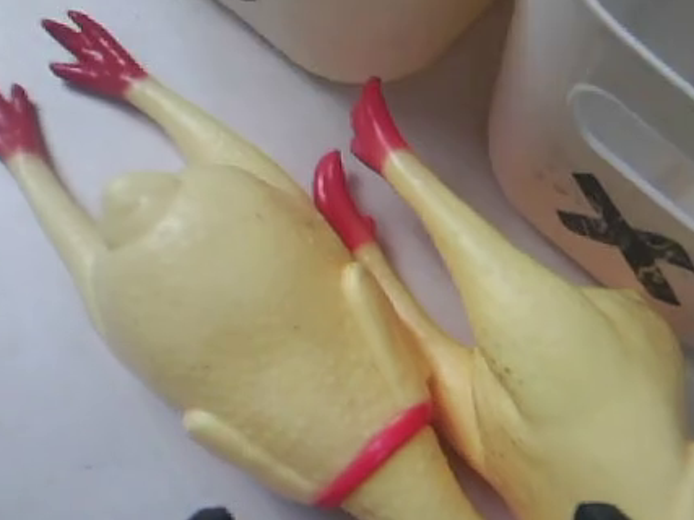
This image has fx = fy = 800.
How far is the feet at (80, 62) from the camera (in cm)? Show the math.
Actual size ≈ 2.7 cm
Edge pixels: (65, 78), (110, 33)
Apparent size = sqrt((110 - 65)^2 + (78 - 33)^2) = 64 px
Distance = focal length * actual size / apparent size = 800 * 2.7 / 64 = 33.8 cm
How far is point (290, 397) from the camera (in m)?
0.243
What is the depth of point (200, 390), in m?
0.246
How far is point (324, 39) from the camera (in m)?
0.285
